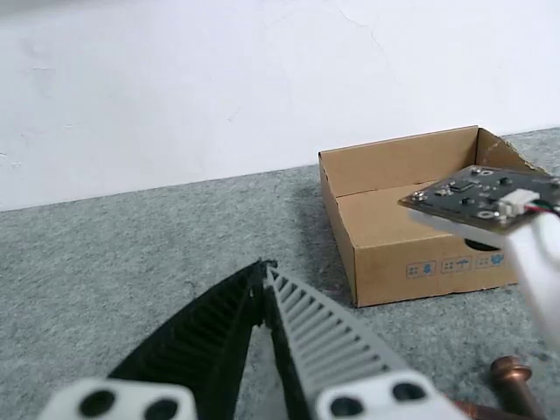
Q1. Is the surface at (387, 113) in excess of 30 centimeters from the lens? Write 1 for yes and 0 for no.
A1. 1

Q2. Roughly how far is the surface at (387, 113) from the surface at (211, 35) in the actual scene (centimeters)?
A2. approx 20.4 centimeters

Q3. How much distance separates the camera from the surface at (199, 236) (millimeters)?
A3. Approximately 376 millimeters.

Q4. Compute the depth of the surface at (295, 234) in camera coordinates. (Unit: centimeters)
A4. 35.6 centimeters from the camera.

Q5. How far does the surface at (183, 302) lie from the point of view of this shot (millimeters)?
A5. Maybe 303 millimeters.

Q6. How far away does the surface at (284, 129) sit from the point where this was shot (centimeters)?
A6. Close to 44.6 centimeters.

